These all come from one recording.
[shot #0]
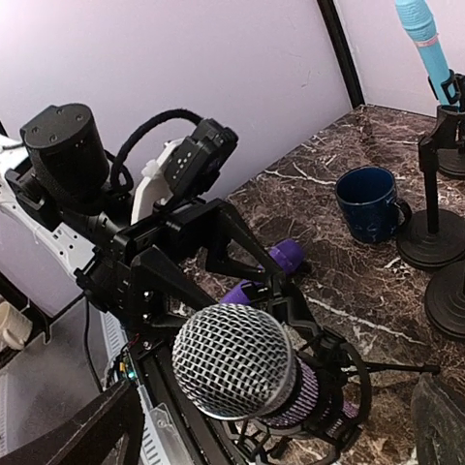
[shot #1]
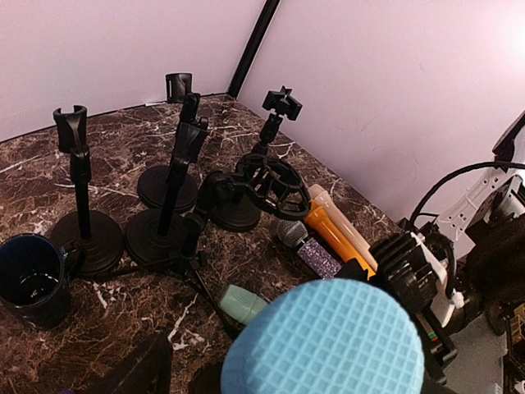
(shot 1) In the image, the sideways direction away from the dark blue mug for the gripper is right.
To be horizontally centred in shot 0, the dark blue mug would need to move left.
